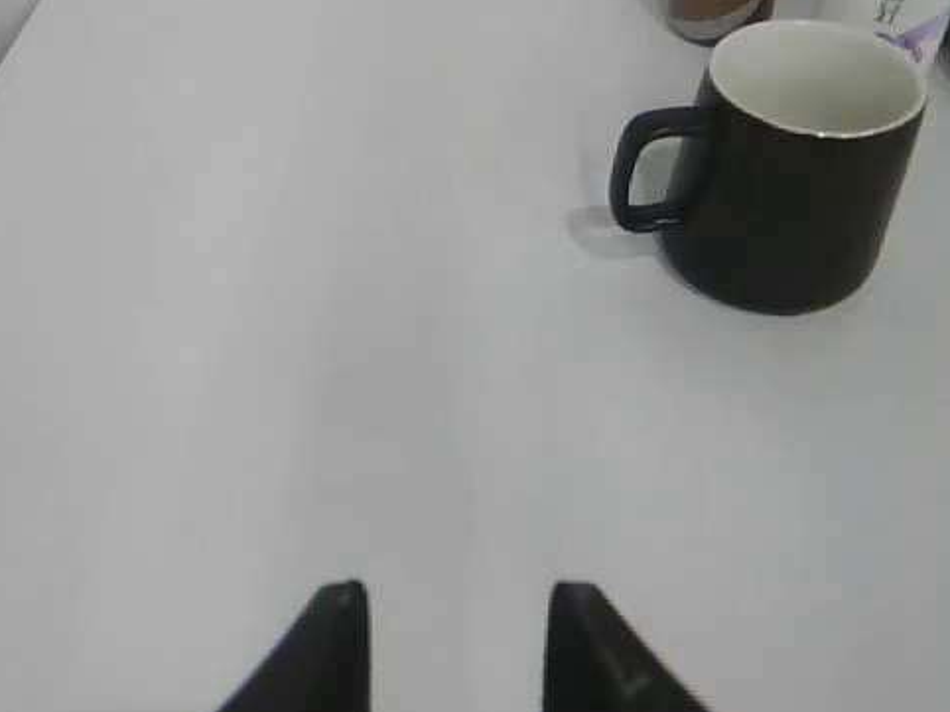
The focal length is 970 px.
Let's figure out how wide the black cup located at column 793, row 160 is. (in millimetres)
102 mm
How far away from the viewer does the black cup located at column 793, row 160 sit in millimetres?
355 mm
